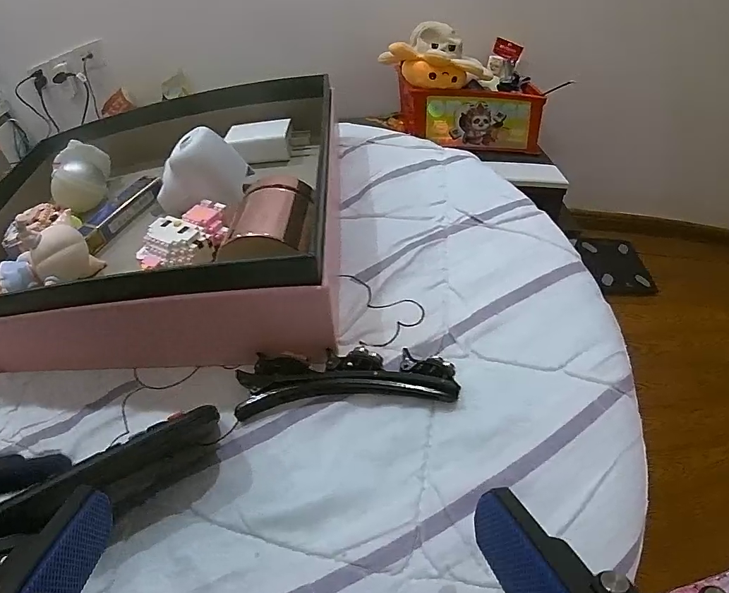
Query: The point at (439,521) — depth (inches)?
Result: Approx. 5.4 in.
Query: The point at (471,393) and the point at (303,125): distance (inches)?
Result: Approx. 10.1 in.
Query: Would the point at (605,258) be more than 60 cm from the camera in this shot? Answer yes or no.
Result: Yes.
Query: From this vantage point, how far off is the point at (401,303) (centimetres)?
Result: Approx. 21.0 cm.
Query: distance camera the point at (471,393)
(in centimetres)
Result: Approx. 17.4 cm.
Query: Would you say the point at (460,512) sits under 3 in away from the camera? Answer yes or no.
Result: No.
